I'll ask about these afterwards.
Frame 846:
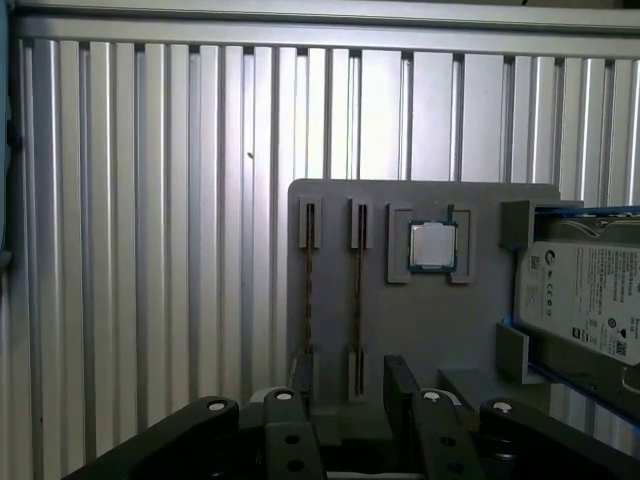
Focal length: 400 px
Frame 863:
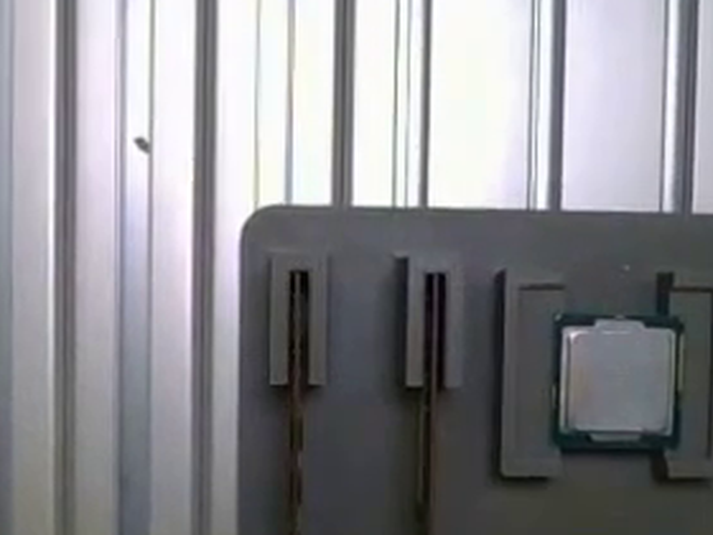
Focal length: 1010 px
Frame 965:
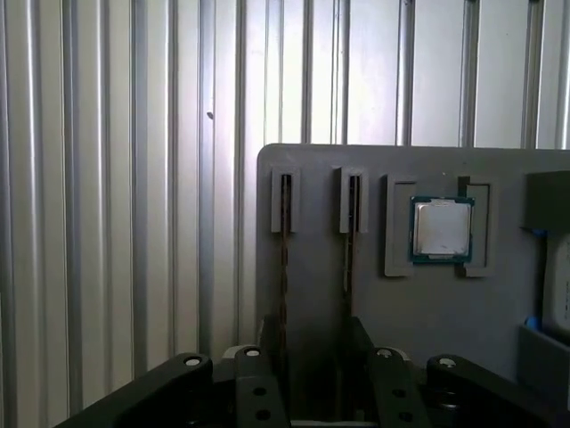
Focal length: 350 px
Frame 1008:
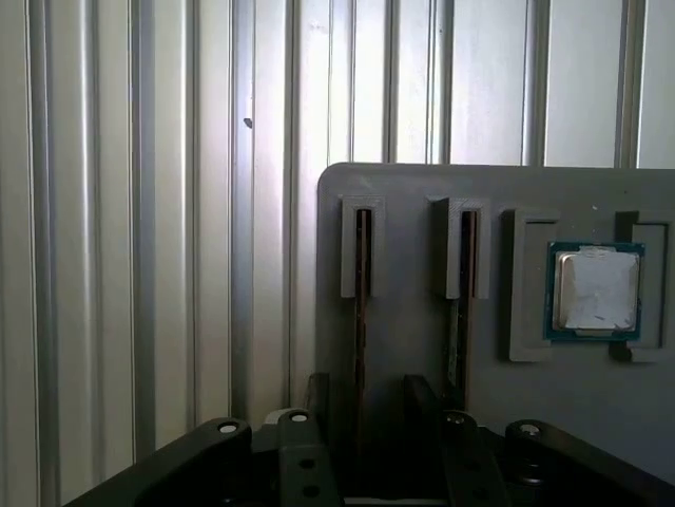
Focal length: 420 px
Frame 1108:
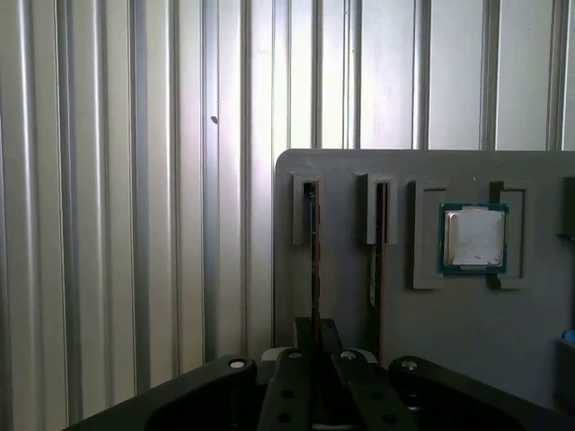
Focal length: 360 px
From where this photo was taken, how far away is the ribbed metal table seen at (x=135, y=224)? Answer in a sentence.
In this image, the depth of the ribbed metal table seen at (x=135, y=224) is roughly 19.7 cm.

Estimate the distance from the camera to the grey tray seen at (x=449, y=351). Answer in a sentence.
From where the picture was taken, the grey tray seen at (x=449, y=351) is about 19.7 cm away.

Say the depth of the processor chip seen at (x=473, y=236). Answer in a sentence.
Along the camera's viewing axis, the processor chip seen at (x=473, y=236) is 18.2 cm out.

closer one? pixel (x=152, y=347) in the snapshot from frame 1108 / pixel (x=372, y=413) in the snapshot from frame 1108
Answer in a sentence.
Comparing pixel (x=152, y=347) in the snapshot from frame 1108 and pixel (x=372, y=413) in the snapshot from frame 1108, the smaller distance from the camera belongs to pixel (x=372, y=413) in the snapshot from frame 1108.

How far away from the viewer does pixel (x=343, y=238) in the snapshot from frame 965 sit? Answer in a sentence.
The camera sees pixel (x=343, y=238) in the snapshot from frame 965 at a depth of 20.5 cm.

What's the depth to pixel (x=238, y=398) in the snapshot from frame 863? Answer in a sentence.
The distance between the camera and pixel (x=238, y=398) in the snapshot from frame 863 comes out to 28.4 cm.

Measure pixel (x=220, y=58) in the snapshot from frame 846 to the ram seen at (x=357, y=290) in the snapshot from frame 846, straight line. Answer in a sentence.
The vector from pixel (x=220, y=58) in the snapshot from frame 846 to the ram seen at (x=357, y=290) in the snapshot from frame 846 has a length of 19.9 cm.

